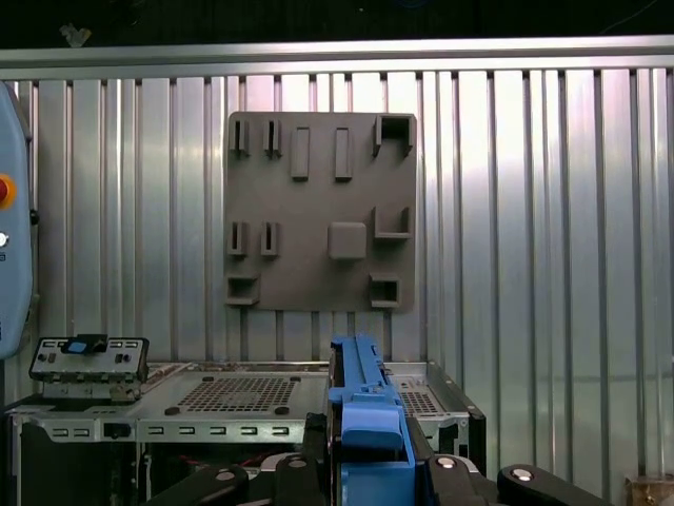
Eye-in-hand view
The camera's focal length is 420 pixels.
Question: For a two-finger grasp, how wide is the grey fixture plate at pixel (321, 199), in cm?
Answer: 20.3 cm

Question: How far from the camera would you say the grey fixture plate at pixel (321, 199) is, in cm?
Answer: 45.2 cm

